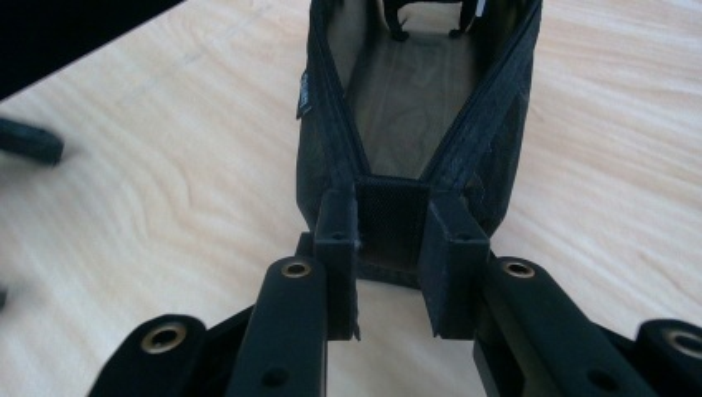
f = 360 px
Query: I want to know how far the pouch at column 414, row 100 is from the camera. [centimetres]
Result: 22.1 centimetres
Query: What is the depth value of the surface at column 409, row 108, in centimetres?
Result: 21.8 centimetres
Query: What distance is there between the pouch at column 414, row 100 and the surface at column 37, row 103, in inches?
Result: 10.6 inches
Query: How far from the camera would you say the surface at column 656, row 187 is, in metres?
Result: 0.175 metres
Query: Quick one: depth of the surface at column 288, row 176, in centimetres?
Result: 19.9 centimetres
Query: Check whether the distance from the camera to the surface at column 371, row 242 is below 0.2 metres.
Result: yes
